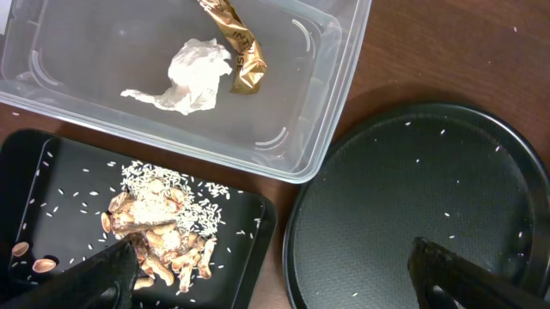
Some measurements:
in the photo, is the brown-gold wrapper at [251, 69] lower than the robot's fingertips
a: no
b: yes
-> a
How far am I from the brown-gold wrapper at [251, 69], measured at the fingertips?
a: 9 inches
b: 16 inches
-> a
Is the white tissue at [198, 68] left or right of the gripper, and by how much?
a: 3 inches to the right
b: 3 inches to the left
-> b
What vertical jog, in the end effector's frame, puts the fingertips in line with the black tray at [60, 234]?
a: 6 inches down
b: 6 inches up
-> a
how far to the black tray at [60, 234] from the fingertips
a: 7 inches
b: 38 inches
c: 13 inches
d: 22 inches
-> c
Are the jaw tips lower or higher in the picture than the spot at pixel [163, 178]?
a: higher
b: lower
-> b
